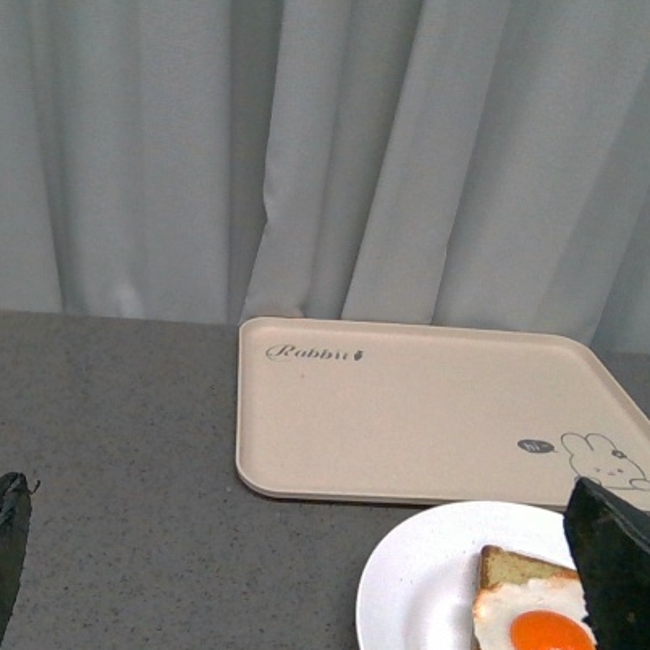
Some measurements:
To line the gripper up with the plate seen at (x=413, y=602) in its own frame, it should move 4 in to the right and 10 in down.
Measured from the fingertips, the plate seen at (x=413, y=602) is 13 in away.
